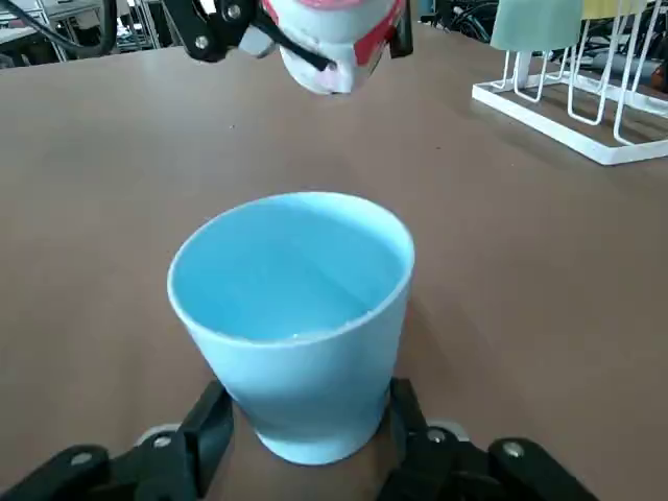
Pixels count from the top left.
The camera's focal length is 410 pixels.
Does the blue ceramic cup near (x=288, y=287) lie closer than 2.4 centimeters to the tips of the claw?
no
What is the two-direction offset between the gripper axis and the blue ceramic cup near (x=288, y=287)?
1.1 centimeters left / 3.7 centimeters up
